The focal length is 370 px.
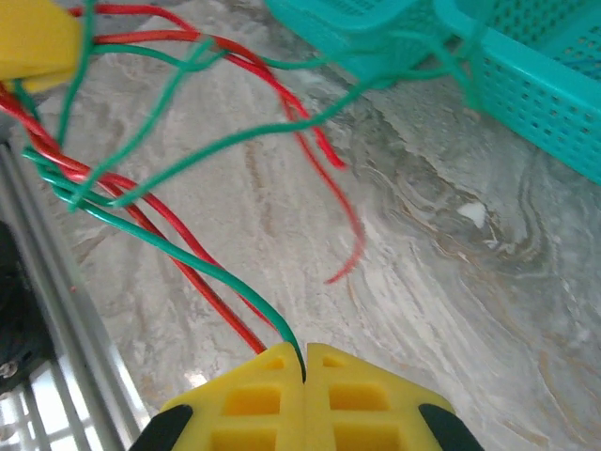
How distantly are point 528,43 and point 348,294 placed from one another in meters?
0.262

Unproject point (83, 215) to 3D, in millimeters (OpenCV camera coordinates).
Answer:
(-237, -11, 394)

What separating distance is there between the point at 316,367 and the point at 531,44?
0.356 meters

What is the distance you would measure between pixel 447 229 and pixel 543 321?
87 millimetres

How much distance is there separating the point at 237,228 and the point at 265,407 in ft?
0.877

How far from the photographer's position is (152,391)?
288 mm

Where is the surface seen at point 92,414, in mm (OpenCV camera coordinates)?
(-169, 153, 293)

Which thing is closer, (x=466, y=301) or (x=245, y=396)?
(x=245, y=396)

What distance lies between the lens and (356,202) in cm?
31.2

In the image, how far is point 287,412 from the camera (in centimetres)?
6.2

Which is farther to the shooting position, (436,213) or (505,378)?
(436,213)

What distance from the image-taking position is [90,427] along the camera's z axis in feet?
0.948

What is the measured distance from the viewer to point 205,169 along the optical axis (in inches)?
14.72

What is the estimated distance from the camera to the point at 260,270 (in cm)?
30.9

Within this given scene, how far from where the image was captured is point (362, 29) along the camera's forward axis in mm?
249

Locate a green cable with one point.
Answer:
(282, 332)

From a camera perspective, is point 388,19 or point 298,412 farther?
point 388,19

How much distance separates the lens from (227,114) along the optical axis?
0.400m
